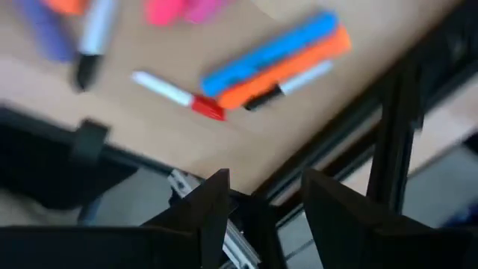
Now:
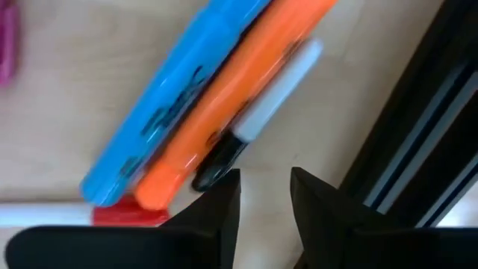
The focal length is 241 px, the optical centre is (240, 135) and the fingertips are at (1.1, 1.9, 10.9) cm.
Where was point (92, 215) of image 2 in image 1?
[192, 101]
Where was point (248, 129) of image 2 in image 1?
[288, 87]
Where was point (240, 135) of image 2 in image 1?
[283, 89]
